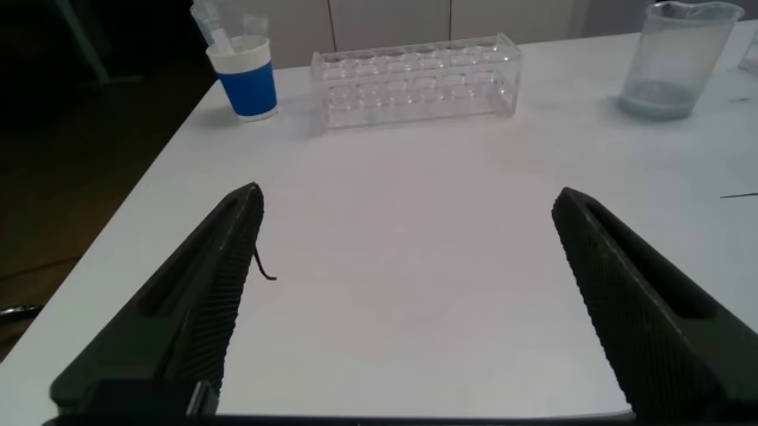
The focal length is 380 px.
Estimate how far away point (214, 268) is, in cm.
8.4
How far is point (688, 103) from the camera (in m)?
0.41
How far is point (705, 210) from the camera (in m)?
0.31
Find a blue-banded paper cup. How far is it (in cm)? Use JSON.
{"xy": [243, 69], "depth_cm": 46.1}
